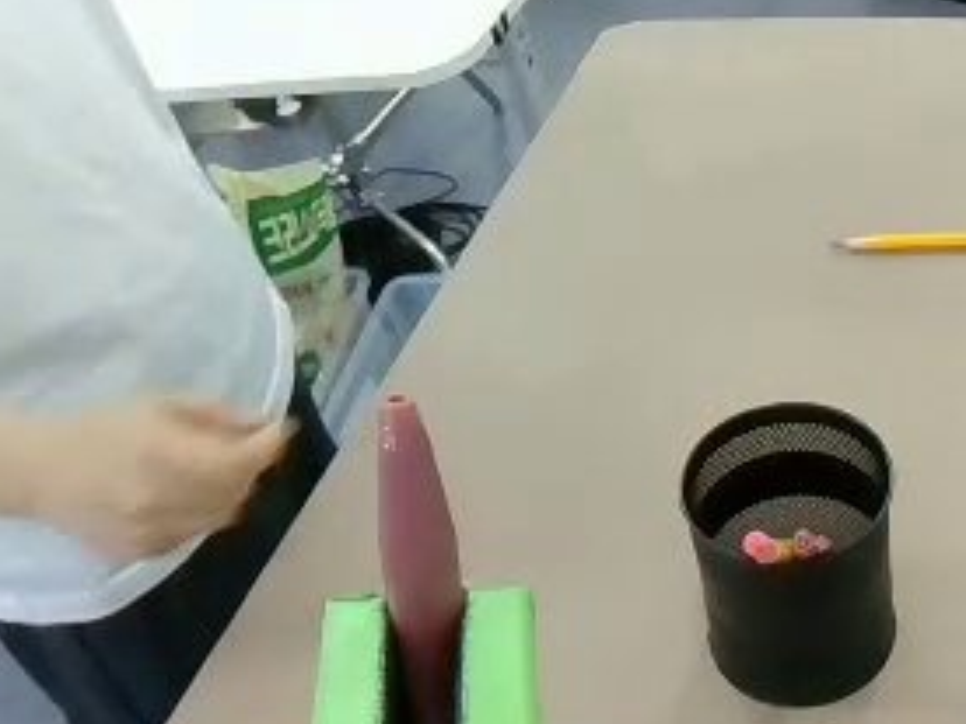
the pen holder at (803,627) compared to the yellow pencil at (957,239), nearer ... pen holder
est. length of the pen holder at (803,627) (inches) ... 4.9
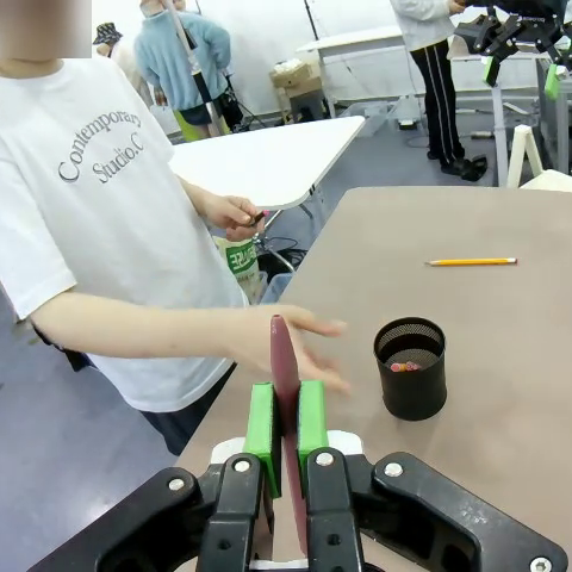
the yellow pencil at (465,261) compared to the pen holder at (409,344), nearer ... pen holder
